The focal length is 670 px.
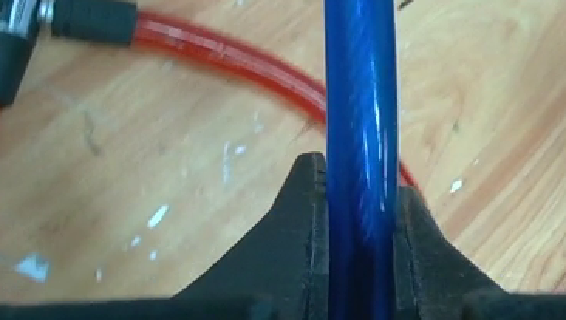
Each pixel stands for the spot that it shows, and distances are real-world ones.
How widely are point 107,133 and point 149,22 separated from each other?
41mm

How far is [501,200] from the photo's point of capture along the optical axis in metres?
0.292

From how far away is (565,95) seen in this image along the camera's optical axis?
1.026 feet

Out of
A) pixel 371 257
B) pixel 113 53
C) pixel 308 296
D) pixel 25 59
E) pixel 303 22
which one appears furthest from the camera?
pixel 303 22

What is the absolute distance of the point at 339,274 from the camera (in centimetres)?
9.2

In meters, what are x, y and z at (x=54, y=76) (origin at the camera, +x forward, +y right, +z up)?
(0.236, -0.076, 0.029)

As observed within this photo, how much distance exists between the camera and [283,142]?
0.261 m

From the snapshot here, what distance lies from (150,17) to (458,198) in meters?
0.146

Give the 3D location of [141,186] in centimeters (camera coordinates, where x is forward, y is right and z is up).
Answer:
(24.1, -4.8, -0.9)

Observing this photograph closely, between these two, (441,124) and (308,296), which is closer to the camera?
(308,296)

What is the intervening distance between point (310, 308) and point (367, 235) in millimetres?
28

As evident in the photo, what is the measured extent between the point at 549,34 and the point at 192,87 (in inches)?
7.10

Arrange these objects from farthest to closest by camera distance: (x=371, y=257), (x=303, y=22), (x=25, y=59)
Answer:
(x=303, y=22) → (x=25, y=59) → (x=371, y=257)

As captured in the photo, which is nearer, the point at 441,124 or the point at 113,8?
the point at 113,8

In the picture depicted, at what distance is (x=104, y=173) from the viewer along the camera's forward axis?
0.780ft

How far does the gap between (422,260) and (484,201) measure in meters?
0.205

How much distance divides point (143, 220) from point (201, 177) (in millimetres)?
25

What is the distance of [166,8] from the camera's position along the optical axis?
9.92 inches

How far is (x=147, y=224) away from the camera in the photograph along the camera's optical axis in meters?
0.240

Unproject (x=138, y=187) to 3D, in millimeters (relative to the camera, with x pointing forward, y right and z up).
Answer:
(241, -49, -9)

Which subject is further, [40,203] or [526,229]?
[526,229]

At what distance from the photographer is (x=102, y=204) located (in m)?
0.236

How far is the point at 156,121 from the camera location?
24.6 centimetres
